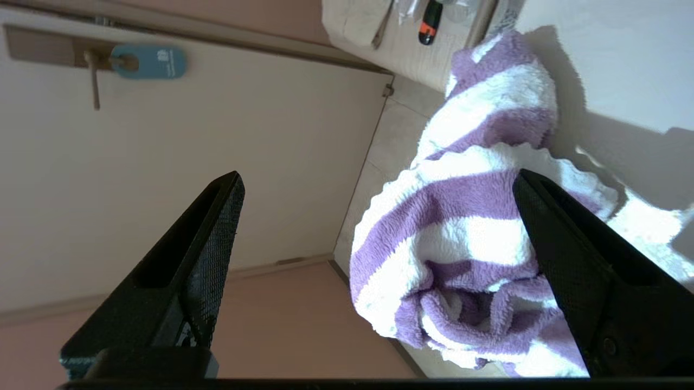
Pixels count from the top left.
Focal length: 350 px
Prompt: The spot at pixel (40, 166) vs the counter located at (623, 65), which is nearer the lens?
Response: Should be the counter located at (623, 65).

Prompt: Okay, the spot at pixel (448, 249) versus the spot at pixel (407, 129): which one's closer to the camera?
Response: The spot at pixel (448, 249).

Prompt: What's the straight distance from the spot at pixel (18, 204) over to the counter located at (623, 65)?
Response: Somewhere around 140.2 cm.

Prompt: I want to know how far the spot at pixel (51, 247) is from the camera.
Response: About 114.9 cm from the camera.

Prompt: dist the spot at pixel (40, 166) to the spot at pixel (354, 367)?
Response: That's roughly 123.6 cm.

Prompt: Is the spot at pixel (354, 367) or is the spot at pixel (213, 46) the farther one from the camera?
Response: My answer is the spot at pixel (354, 367).

Prompt: What is the distance between the camera and the spot at pixel (18, 204)?
Response: Looks like 103.4 cm.

